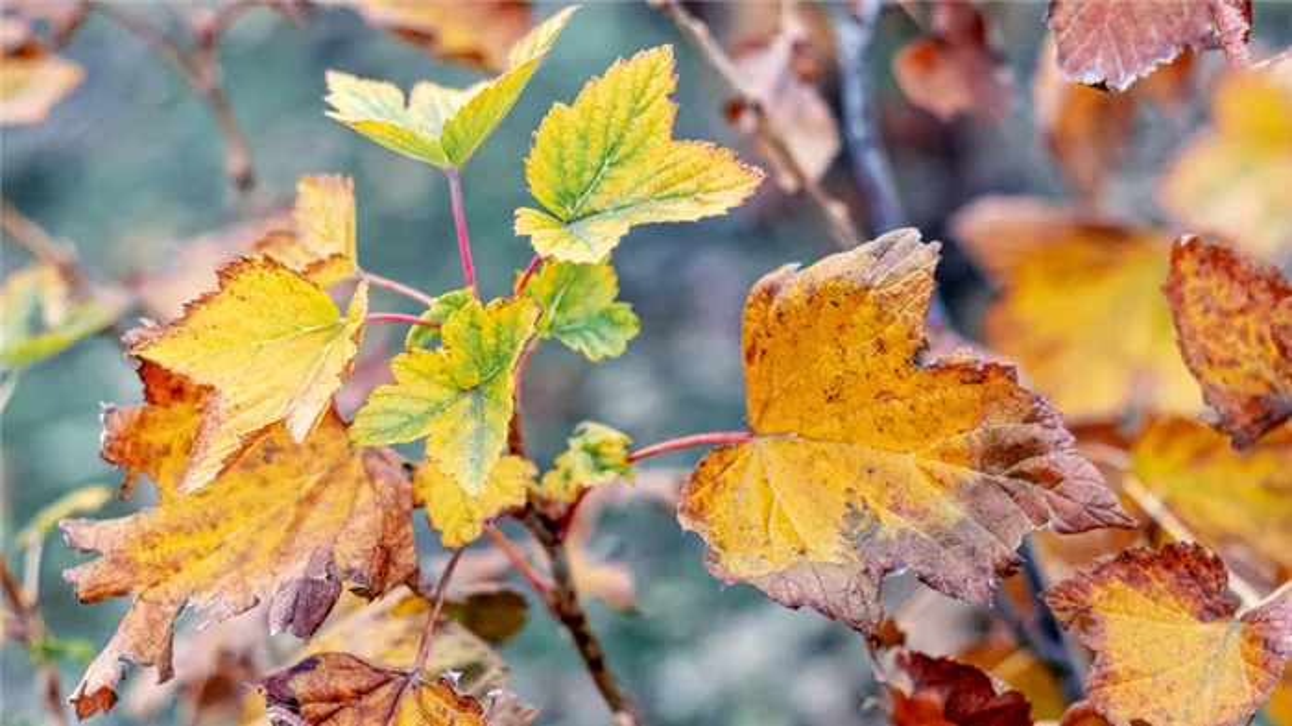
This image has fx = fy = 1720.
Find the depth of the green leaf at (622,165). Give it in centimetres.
Roughly 26.8cm.

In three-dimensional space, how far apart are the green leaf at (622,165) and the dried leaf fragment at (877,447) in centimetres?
Roughly 6.0cm.

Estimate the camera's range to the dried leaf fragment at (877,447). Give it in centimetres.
Roughly 27.2cm.

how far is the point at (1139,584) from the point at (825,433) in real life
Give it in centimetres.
Roughly 5.6cm.

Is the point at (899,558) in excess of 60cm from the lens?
No.

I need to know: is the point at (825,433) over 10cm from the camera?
Yes.

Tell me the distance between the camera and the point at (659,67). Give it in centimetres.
Roughly 26.3cm.

